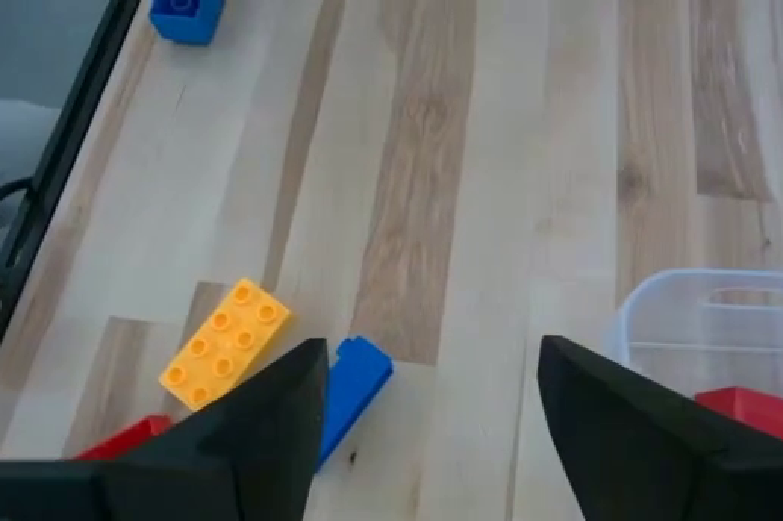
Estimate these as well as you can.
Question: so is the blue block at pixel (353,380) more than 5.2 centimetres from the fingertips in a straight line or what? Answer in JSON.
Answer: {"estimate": true}

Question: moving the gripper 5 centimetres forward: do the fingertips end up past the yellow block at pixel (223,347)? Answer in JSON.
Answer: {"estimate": false}

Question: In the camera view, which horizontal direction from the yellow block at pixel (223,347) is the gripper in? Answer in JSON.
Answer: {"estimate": "right"}

